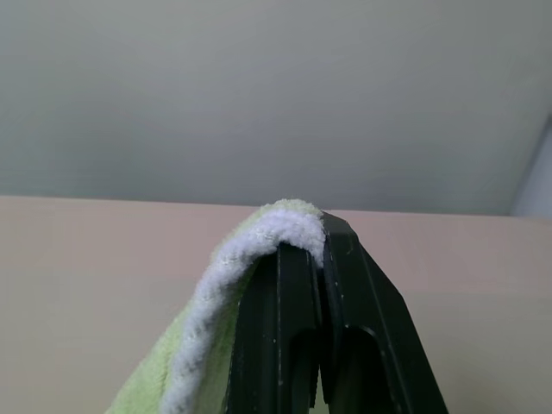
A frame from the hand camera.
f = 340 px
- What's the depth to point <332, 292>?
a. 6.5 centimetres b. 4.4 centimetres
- a. 6.5 centimetres
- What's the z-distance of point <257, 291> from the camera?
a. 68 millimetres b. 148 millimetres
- a. 68 millimetres
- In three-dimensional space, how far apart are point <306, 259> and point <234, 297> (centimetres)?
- 2.0 centimetres
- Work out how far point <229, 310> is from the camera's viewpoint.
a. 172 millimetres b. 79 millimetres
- b. 79 millimetres
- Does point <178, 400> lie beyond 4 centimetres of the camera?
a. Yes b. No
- a. Yes
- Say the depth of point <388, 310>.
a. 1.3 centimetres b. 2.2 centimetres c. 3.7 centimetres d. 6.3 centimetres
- d. 6.3 centimetres
